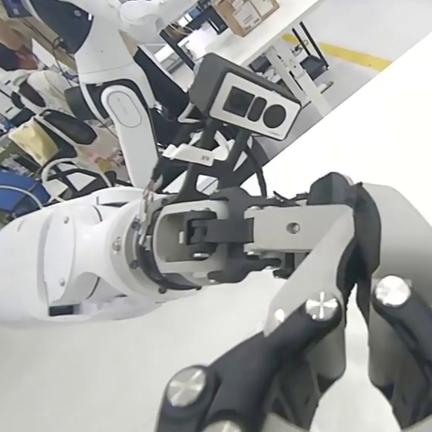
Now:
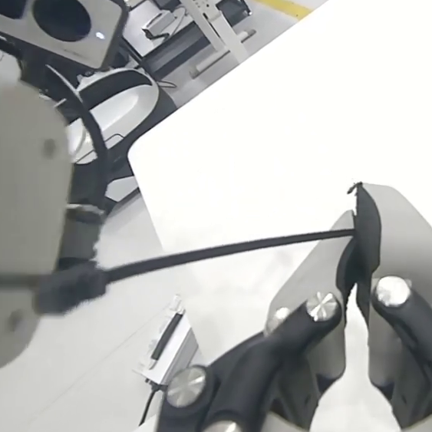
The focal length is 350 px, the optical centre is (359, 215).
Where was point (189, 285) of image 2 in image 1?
hidden
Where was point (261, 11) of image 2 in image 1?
[338, 65]
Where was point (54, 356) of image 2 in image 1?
[160, 374]
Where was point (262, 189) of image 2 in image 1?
hidden
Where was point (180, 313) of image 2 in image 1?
hidden
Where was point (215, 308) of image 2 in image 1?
hidden
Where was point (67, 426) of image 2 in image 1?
out of view
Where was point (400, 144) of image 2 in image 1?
out of view
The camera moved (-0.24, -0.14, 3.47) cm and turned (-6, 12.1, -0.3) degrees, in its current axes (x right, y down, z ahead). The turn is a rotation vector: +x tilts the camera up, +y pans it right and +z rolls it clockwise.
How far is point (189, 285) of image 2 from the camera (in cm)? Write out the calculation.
In image 1: hidden, so can't triangulate
Depth ≈ 33.0 cm
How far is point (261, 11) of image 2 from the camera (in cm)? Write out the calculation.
In image 1: (338, 65)
Lens distortion: small
Without the rotation = (338, 65) rotated by (6, -12.1, 0.3) degrees = (259, 12)
Parallax in x = 259 − 261 = -2 px, too small to triangulate
Depth ≈ 234.6 cm
